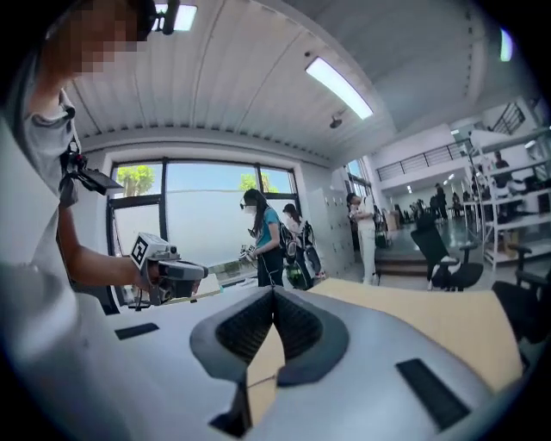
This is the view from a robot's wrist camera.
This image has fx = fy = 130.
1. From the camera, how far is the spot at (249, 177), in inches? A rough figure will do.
97
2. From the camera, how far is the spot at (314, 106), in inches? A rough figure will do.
60
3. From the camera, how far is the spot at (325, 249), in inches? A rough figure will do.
98
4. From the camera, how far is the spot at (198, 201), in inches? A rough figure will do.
76
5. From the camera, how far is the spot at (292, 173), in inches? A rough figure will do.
117
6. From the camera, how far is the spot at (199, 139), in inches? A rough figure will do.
63
